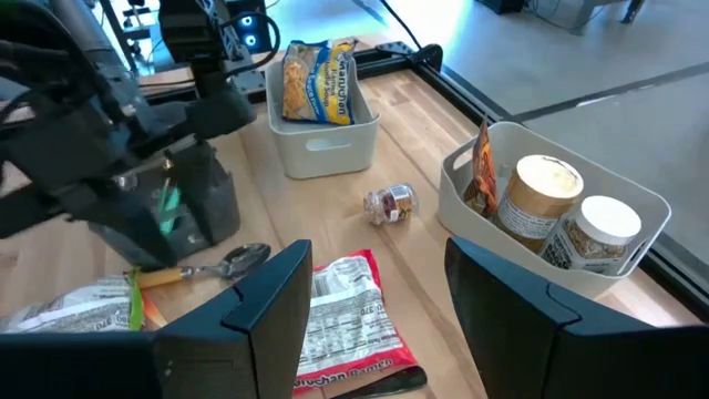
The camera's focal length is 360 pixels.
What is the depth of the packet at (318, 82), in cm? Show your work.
Real size ~ 9.5 cm
Endpoints: (283, 81), (347, 83)
Size in pixels = sqrt((347 - 283)**2 + (83 - 81)**2) = 64 px
Distance from the camera = focal length * real size / size in pixels = 360 * 9.5 / 64 = 53.4 cm
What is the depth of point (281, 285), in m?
0.075
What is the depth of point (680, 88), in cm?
226.9
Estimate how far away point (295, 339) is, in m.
0.086
